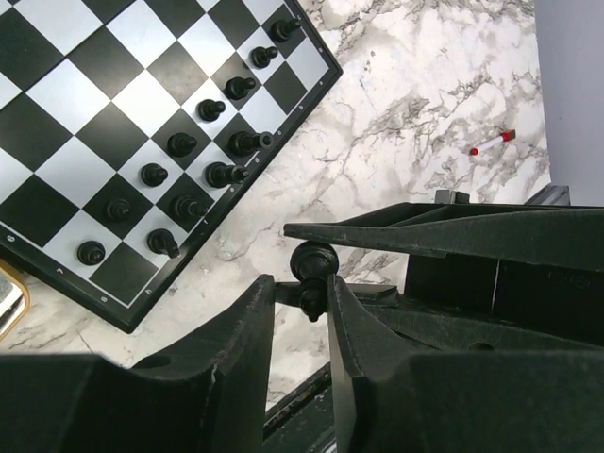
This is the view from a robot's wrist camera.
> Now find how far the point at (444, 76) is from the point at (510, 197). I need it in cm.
Best guess: 23.2 cm.
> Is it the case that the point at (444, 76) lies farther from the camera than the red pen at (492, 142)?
no
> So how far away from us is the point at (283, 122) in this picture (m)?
Estimated at 0.340 m.
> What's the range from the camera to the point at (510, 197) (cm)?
About 60.8 cm.
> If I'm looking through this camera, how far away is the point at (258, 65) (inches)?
12.5 in, roughly.
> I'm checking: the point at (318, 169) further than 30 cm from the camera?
yes
